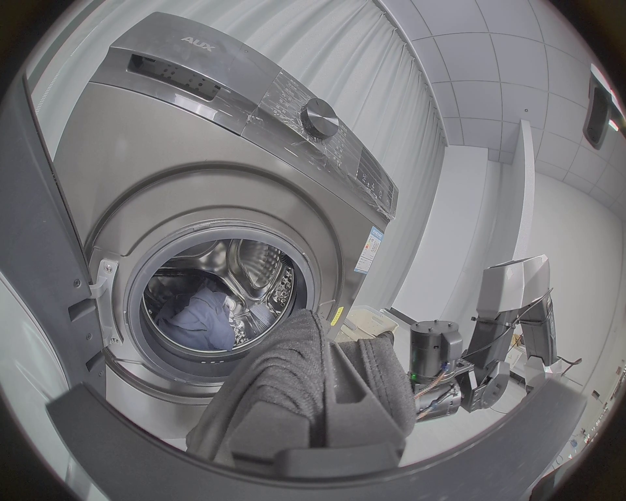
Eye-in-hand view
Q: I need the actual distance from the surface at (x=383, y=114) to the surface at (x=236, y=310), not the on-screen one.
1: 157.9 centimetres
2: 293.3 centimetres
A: 1: 157.9 centimetres
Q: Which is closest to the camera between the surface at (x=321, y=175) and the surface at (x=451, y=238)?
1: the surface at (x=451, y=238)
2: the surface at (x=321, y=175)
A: 2: the surface at (x=321, y=175)
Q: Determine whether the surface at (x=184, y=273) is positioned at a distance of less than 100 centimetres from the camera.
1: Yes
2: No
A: 1: Yes
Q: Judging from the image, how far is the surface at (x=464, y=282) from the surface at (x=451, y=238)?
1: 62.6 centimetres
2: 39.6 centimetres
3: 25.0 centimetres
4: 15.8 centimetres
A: 1: 62.6 centimetres
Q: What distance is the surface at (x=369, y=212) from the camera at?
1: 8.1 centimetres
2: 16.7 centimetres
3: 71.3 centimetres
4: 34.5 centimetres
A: 4: 34.5 centimetres
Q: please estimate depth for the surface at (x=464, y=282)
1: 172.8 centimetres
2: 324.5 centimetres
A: 1: 172.8 centimetres
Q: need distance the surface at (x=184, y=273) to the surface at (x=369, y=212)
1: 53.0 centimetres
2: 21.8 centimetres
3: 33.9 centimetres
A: 1: 53.0 centimetres
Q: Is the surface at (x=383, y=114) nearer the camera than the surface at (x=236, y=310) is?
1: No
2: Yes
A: 1: No
